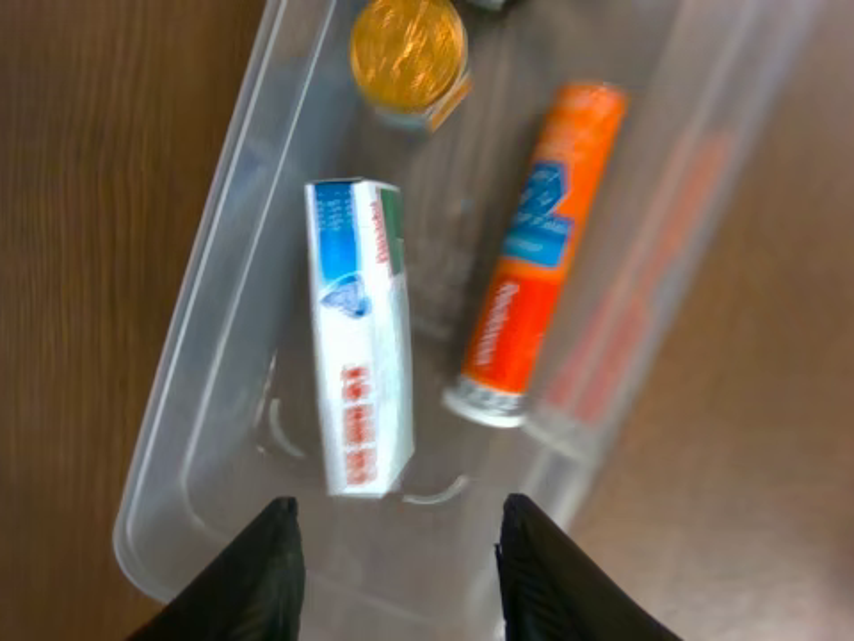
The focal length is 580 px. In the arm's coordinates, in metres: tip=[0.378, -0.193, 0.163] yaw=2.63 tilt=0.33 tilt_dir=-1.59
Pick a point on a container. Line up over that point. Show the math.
Container: pixel (694, 54)
Going straight down, the gripper lands at: (465, 332)
Gap right in the image ≈ 0.091 m
Gap up in the image ≈ 0.119 m
Image right, in the arm's axes = (cos(yaw), sin(yaw)) = (cos(2.63), sin(2.63)) = (-0.872, 0.490)
Image up, in the arm's axes = (-sin(yaw), cos(yaw)) = (-0.490, -0.872)
Move = gap right · image right + gap up · image up = 0.091 · (-0.872, 0.490) + 0.119 · (-0.490, -0.872) = (-0.138, -0.059) m
Goal = tip + move = (0.378, -0.193) + (-0.138, -0.059) = (0.240, -0.252) m
Length of the move = √((-0.138)² + (-0.059)²) = 0.150 m
Lined up already (within 0.02 m)? 0.150 ≥ 0.02, so no
